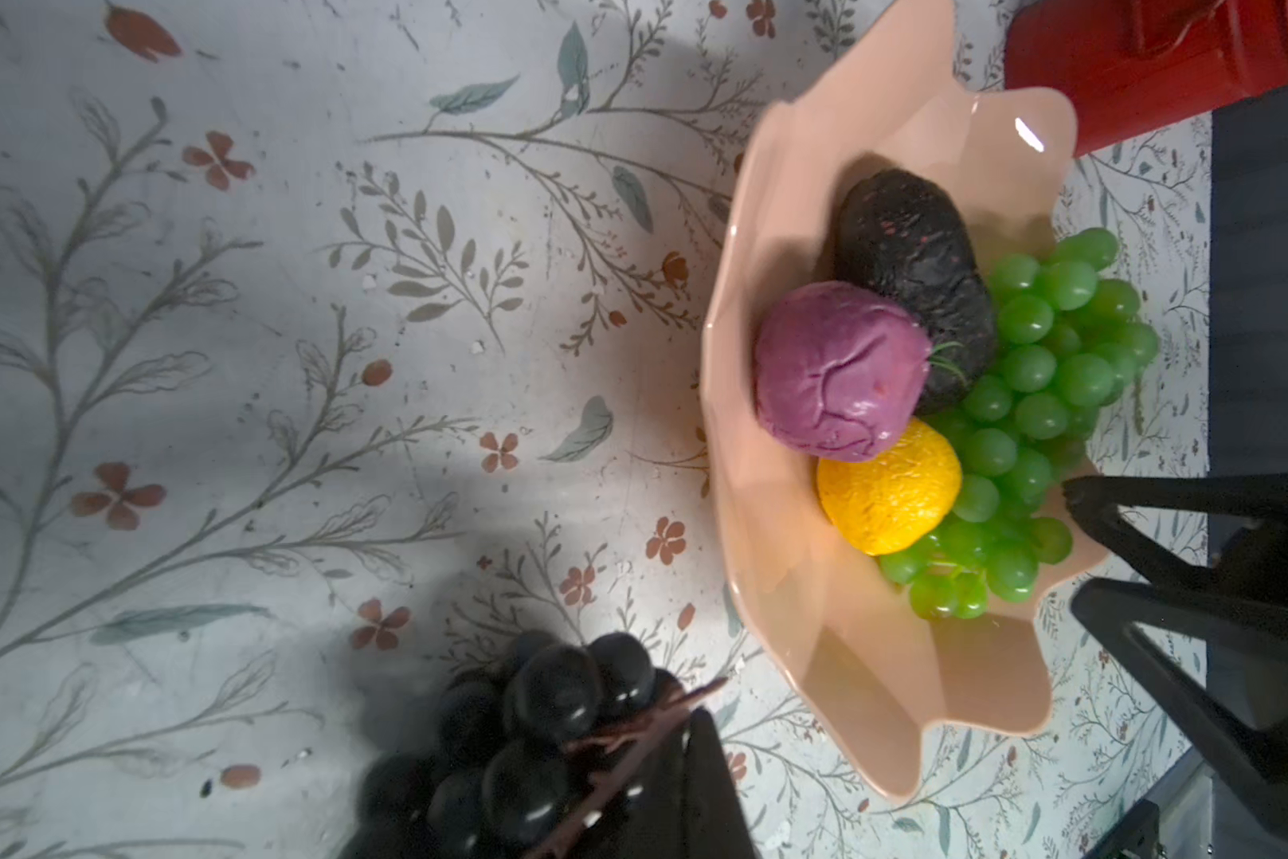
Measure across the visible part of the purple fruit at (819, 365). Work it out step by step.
Actual span ≈ 5.4 cm
Edge pixels: (757, 342), (916, 401)
Span in the image = √((916 - 757)² + (401 - 342)²) = 170 px
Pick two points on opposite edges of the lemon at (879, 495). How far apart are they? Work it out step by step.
Actual span ≈ 5.1 cm
Edge pixels: (830, 518), (959, 461)
Span in the image = √((959 - 830)² + (518 - 461)²) = 141 px
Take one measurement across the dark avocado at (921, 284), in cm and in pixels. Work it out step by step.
Actual span ≈ 8.2 cm
Edge pixels: (860, 182), (977, 377)
Span in the image = √((977 - 860)² + (377 - 182)²) = 227 px
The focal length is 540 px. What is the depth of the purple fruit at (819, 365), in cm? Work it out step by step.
Depth = focal length × actual span / span in the image = 540 × 5.4 / 170 = 17.2 cm
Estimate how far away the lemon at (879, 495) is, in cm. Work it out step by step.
Depth = focal length × actual span / span in the image = 540 × 5.1 / 141 = 19.5 cm
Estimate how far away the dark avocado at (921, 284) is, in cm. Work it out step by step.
Depth = focal length × actual span / span in the image = 540 × 8.2 / 227 = 19.5 cm
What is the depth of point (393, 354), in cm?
14.9
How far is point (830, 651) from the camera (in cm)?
18.6
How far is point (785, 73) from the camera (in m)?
0.226
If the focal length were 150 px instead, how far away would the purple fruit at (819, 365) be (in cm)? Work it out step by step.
Depth = focal length × actual span / span in the image = 150 × 5.4 / 170 = 4.8 cm
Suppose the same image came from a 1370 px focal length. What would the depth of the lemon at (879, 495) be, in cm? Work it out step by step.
Depth = focal length × actual span / span in the image = 1370 × 5.1 / 141 = 49.6 cm
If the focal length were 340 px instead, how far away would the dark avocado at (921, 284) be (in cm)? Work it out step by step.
Depth = focal length × actual span / span in the image = 340 × 8.2 / 227 = 12.3 cm
